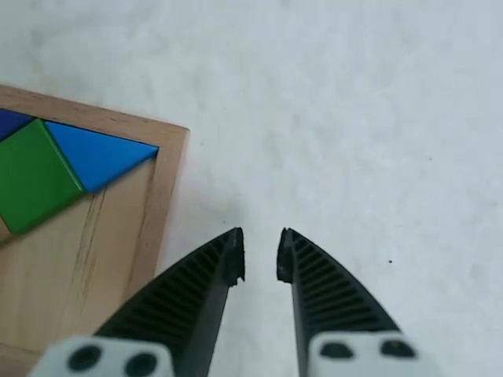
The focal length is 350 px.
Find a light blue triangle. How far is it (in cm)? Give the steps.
Location: (98, 153)
Edge pixels: (88, 190), (102, 133)
Size in the image = sqrt((102 - 88)^2 + (190 - 133)^2) = 59 px
Real size ≈ 2.4 cm
Distance = focal length * real size / size in the image = 350 * 2.4 / 59 = 14.2 cm
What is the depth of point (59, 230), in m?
0.151
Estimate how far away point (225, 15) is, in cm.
14.9
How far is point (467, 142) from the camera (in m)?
0.149
